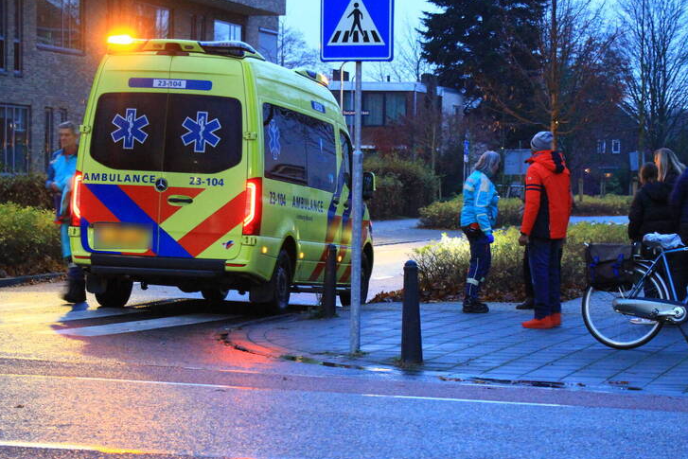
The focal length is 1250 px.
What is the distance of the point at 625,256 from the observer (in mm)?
11009

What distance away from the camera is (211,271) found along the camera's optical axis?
40.9 ft

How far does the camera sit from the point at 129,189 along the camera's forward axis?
1266 centimetres

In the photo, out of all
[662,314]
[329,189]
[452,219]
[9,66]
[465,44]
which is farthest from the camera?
[465,44]

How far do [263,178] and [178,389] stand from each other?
476cm

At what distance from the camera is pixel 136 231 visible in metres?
12.6

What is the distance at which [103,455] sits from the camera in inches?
240

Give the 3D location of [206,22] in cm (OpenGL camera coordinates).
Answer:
(-482, 729, -4392)

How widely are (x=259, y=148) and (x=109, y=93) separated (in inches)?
66.6

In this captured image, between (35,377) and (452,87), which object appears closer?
(35,377)

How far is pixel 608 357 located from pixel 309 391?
3.22 m

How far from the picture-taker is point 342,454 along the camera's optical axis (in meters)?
6.18

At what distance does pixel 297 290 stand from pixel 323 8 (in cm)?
496

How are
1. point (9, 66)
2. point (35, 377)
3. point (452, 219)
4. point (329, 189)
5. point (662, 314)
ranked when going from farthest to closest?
point (452, 219) → point (9, 66) → point (329, 189) → point (662, 314) → point (35, 377)

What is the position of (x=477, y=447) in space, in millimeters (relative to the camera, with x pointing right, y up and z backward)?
(690, -1125, -6427)

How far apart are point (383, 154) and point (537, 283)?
49463 millimetres

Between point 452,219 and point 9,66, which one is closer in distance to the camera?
point 9,66

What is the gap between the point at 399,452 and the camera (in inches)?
246

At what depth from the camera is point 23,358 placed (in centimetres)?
968

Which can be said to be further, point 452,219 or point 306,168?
point 452,219

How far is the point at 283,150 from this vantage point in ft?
44.4

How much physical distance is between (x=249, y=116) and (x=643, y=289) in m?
4.31

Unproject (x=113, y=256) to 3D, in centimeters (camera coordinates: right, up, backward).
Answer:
(-234, -28, -1266)
